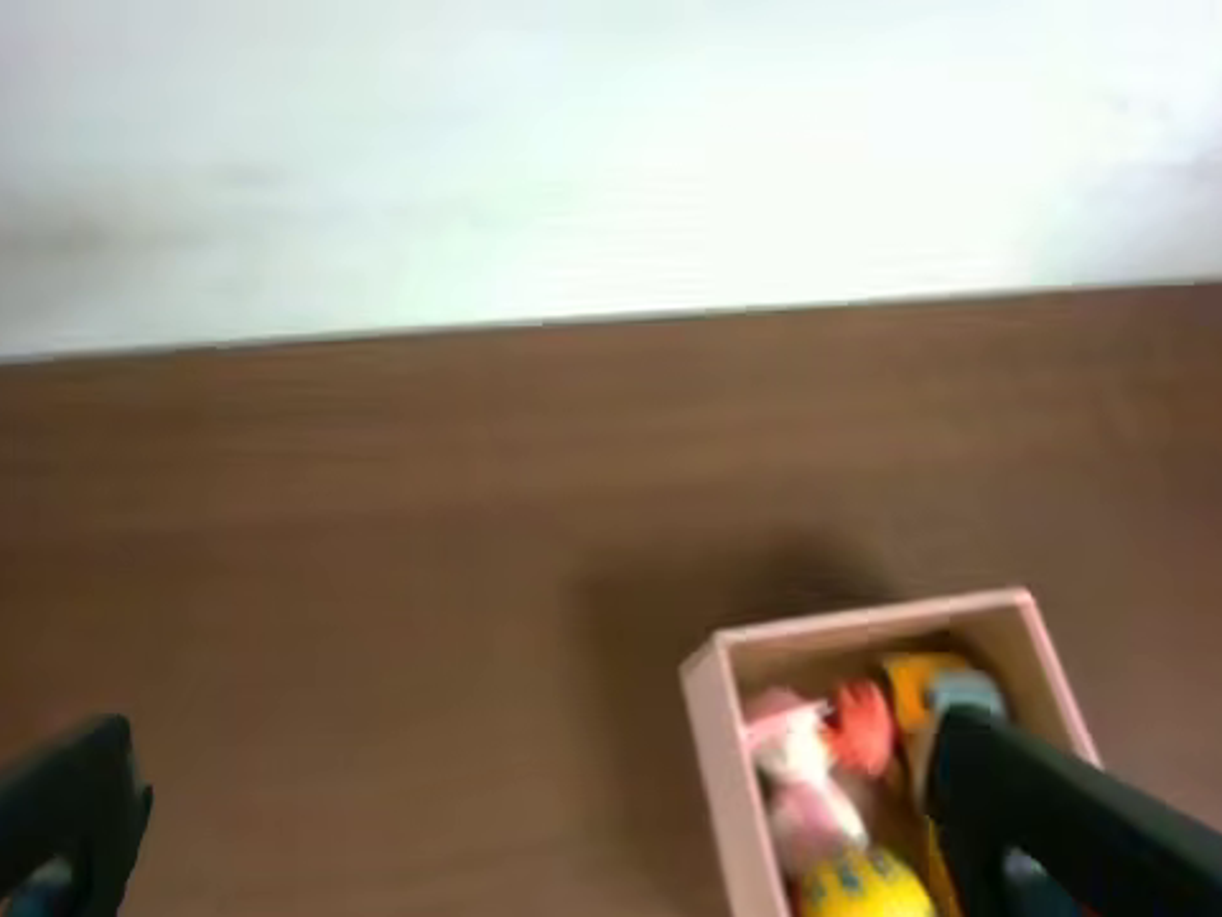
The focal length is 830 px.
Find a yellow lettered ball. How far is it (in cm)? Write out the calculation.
Pixel: (861, 882)
Edges: (803, 881), (920, 881)
Size in pixels = 920 - 803 = 117 px
True size ≈ 5.8 cm
Distance from the camera = focal length × true size / size in pixels = 830 × 5.8 / 117 = 41.1 cm
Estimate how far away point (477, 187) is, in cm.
53.1
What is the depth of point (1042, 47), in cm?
47.5
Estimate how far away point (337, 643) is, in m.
0.55
